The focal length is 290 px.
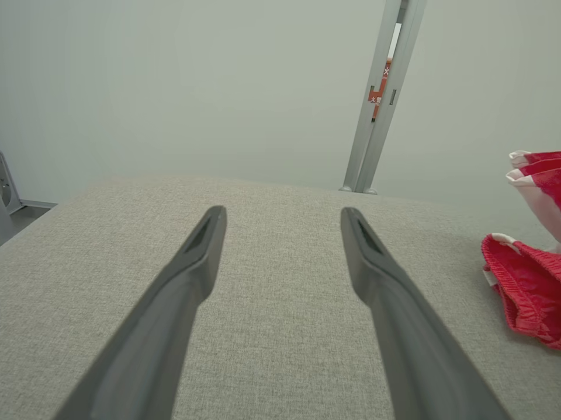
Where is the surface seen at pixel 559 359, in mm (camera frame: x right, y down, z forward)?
(230, 124, 228)

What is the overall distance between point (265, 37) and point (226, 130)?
23.3 cm

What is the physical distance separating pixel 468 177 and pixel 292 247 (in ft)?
2.19

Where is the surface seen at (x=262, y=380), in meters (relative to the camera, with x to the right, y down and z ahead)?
(-0.012, 0.117, 0.196)

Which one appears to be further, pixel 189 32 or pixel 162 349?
pixel 189 32

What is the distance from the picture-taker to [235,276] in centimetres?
27.0

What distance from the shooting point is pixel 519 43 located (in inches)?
23.03

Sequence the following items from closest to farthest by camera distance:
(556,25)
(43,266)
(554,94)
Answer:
(43,266)
(556,25)
(554,94)

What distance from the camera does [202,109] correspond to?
691 mm

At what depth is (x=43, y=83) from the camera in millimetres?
667

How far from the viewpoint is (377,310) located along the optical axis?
7.6 centimetres

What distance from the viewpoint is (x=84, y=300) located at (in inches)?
9.27

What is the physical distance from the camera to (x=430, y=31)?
1.919 ft

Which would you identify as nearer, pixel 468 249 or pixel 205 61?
pixel 468 249

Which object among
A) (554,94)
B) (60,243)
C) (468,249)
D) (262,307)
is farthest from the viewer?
(554,94)

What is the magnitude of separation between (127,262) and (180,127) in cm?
52.3

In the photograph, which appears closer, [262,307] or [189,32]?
[262,307]

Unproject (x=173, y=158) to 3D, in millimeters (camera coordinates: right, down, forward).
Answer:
(-288, -141, 761)

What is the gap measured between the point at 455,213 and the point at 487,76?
0.41 metres

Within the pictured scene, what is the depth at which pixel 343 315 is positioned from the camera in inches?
9.68

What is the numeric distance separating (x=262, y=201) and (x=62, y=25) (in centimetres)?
65.2

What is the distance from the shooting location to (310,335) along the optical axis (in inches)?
8.92

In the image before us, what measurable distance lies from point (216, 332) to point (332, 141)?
596mm
